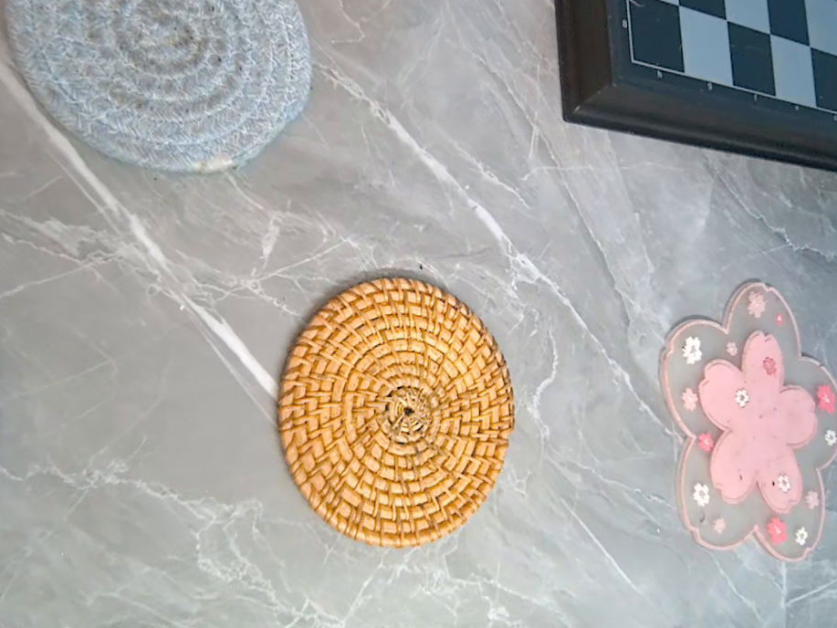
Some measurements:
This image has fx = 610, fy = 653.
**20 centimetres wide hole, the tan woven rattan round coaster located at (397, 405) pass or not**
Yes

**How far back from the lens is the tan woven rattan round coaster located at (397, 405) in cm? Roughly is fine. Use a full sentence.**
The z-distance from the camera to the tan woven rattan round coaster located at (397, 405) is 26 centimetres.

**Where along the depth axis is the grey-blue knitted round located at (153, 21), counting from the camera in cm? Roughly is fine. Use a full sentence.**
The distance from the camera to the grey-blue knitted round located at (153, 21) is 24 centimetres.

